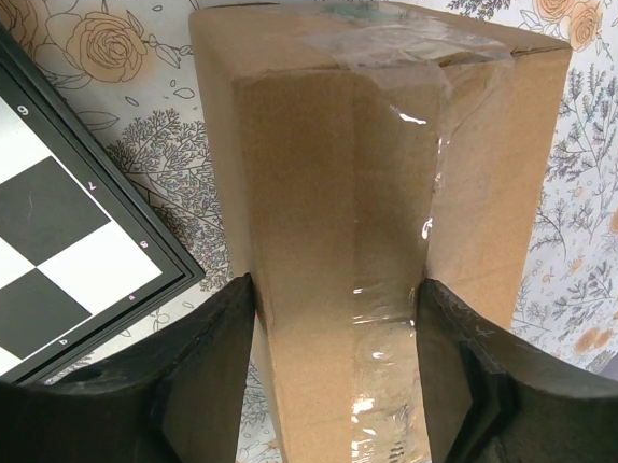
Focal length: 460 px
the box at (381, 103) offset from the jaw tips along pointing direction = 0.9 cm
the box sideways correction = right 1.0 cm
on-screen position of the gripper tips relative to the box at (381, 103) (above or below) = below
